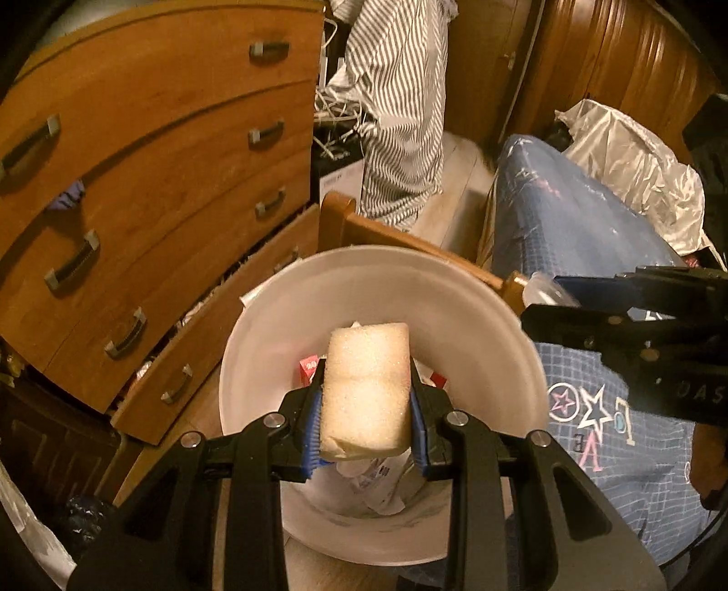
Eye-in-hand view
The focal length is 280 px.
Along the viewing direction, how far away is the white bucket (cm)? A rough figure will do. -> around 25 centimetres
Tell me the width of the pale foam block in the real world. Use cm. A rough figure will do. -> around 3 centimetres
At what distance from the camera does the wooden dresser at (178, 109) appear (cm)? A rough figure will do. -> around 26 centimetres
